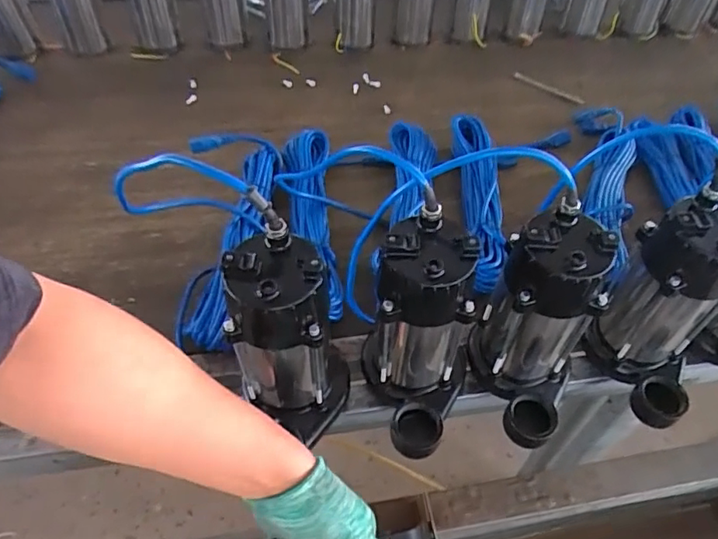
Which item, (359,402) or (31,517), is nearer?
(359,402)

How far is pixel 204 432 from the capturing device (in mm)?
393

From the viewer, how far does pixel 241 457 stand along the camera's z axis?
1.351 ft

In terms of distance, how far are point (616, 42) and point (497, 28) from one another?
0.284 metres

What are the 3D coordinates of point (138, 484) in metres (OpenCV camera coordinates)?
(-0.529, 0.517, 1.337)

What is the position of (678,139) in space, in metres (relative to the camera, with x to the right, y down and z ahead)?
(0.535, -0.217, 0.884)

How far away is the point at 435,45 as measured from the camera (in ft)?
3.891

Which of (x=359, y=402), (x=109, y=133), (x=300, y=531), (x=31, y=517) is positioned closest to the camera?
(x=300, y=531)

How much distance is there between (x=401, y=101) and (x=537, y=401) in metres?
0.680

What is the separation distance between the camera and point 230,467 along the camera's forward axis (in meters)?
0.413

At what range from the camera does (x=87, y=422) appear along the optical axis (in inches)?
14.62

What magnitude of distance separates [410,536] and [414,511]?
3.0 cm

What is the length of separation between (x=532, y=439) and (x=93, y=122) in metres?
0.901

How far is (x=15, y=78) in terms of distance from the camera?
109.6 cm

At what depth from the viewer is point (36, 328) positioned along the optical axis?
0.340 metres

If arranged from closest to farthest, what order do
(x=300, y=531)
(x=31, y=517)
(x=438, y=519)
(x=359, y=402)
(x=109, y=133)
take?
1. (x=300, y=531)
2. (x=438, y=519)
3. (x=359, y=402)
4. (x=109, y=133)
5. (x=31, y=517)

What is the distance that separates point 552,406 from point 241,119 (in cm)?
76.8

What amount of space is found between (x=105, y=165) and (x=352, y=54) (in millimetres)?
509

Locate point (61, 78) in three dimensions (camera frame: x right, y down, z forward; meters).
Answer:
(-0.566, -0.365, 1.067)

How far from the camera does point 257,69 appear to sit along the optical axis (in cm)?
116.5

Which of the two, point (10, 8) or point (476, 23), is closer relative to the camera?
point (10, 8)

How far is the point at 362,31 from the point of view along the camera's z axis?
1190 mm

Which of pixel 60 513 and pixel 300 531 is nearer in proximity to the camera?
pixel 300 531
